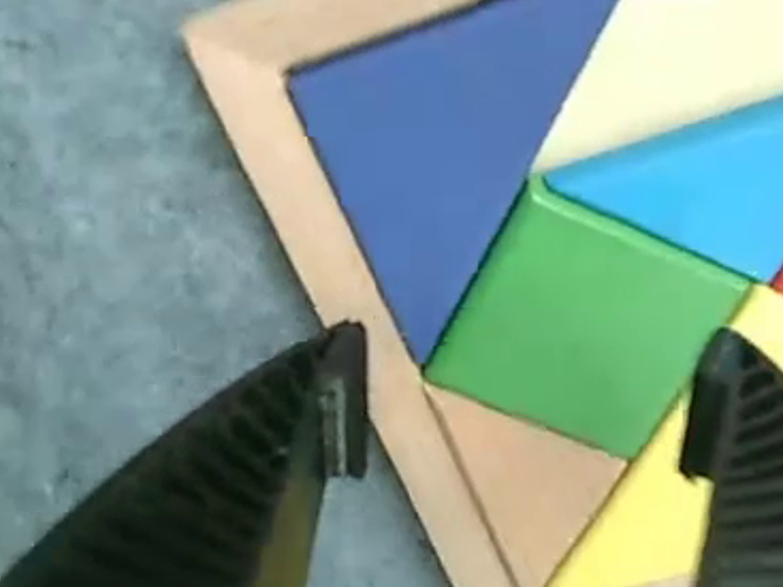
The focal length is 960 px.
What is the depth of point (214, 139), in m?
0.14
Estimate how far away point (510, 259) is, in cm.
13.4
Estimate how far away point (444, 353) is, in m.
0.14
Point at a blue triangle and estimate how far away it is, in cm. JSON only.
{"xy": [730, 186], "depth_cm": 12.9}
